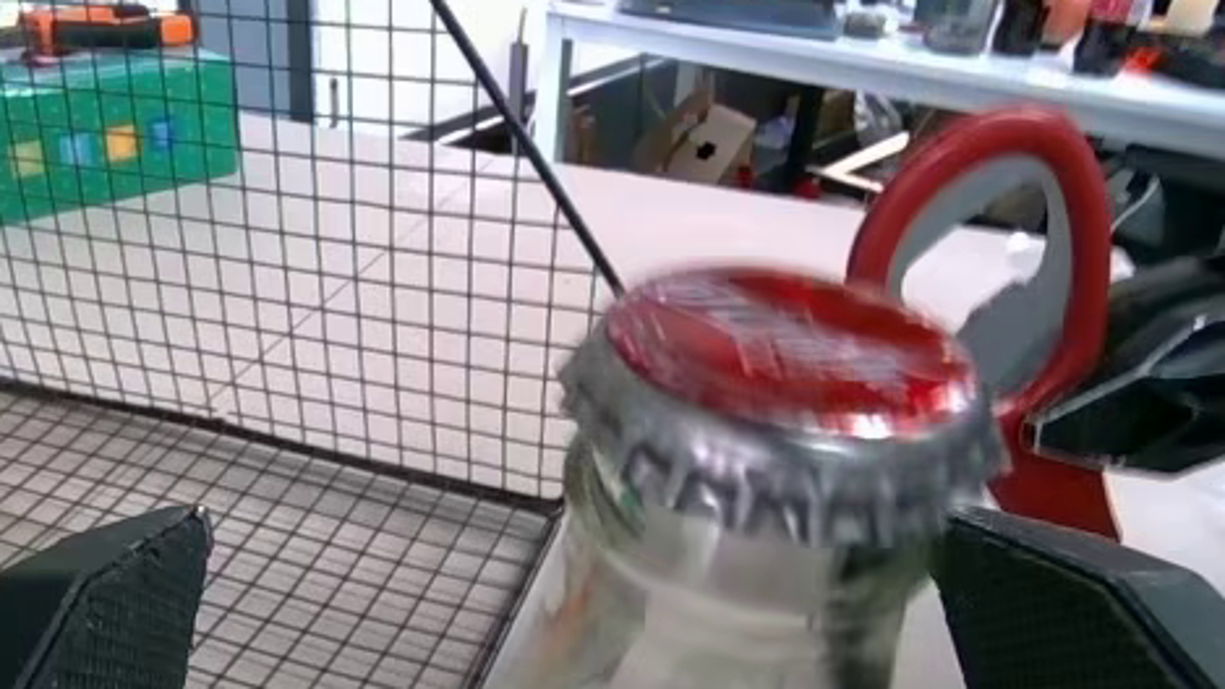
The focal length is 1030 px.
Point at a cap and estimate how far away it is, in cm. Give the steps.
Pixel: (758, 400)
Edges: (562, 368), (1000, 441)
Size in the image = √((1000 - 562)² + (441 - 368)²) = 444 px
Actual size ≈ 3.8 cm
Distance from the camera = focal length · actual size / size in the image = 1030 · 3.8 / 444 = 8.8 cm
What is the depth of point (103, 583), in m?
0.076
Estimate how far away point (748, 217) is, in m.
0.608
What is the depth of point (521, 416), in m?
0.398
